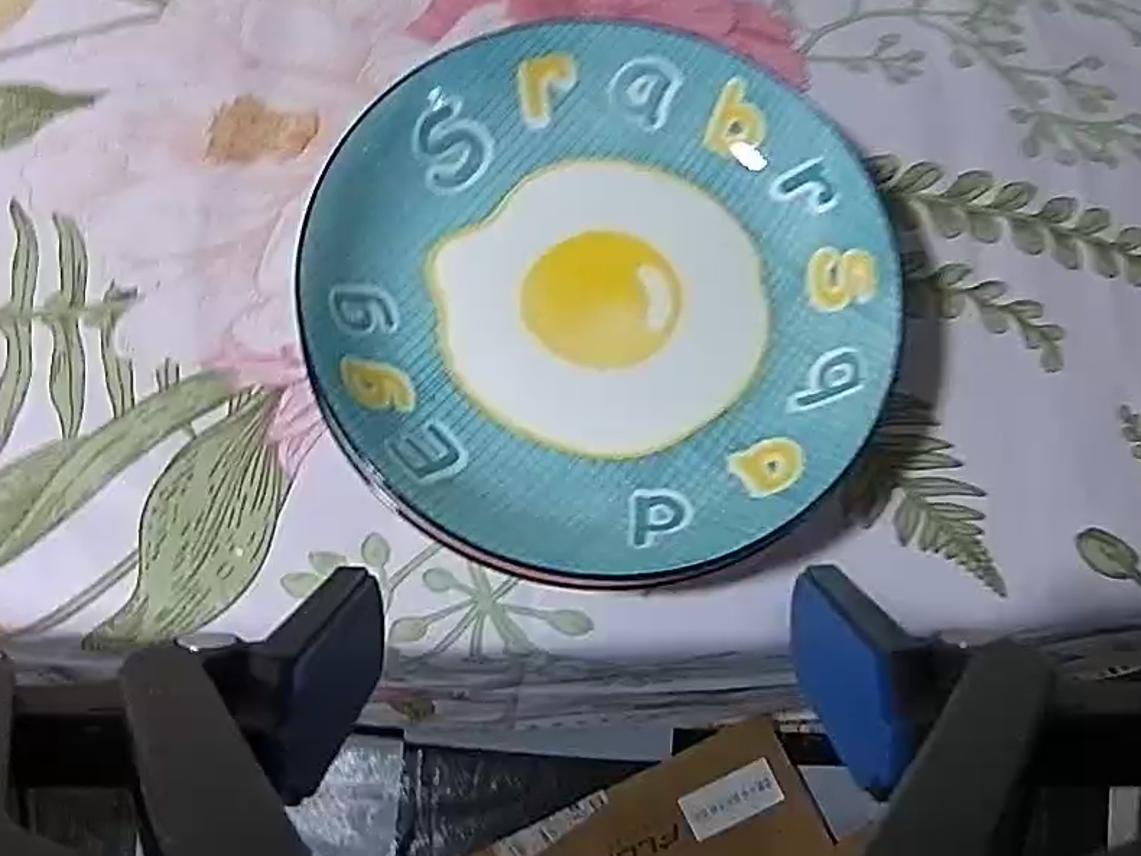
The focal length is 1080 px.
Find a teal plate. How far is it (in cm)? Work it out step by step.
Location: (601, 277)
Opposite edges: (298, 302), (900, 302)
Span in pixels = 900 - 298 = 602 px
Actual span ≈ 19.7 cm
Depth = focal length · actual span / span in pixels = 1080 · 19.7 / 602 = 35.3 cm
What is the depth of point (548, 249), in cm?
37.2
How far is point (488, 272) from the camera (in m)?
0.37
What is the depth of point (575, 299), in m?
0.37
